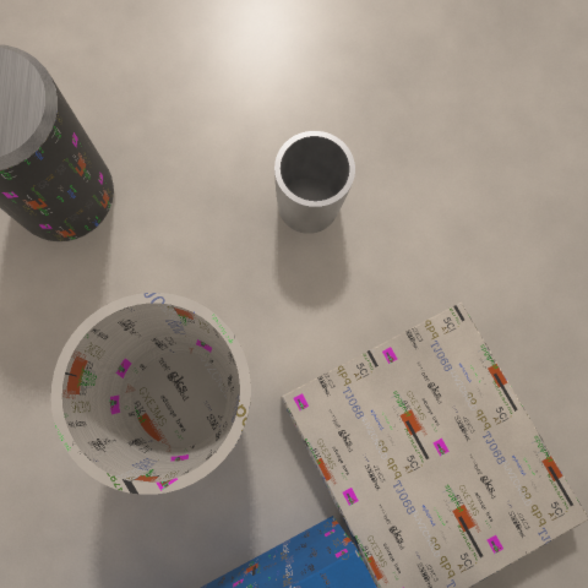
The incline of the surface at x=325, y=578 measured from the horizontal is 1°.
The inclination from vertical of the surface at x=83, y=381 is 4°.
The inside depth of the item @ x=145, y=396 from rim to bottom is 3.9 inches.
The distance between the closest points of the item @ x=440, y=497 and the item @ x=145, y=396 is 0.9 inches.
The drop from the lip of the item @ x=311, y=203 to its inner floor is 2.2 inches.
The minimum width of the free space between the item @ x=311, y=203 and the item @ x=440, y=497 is 3.2 inches.
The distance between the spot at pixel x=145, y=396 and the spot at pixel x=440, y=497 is 7.1 inches.
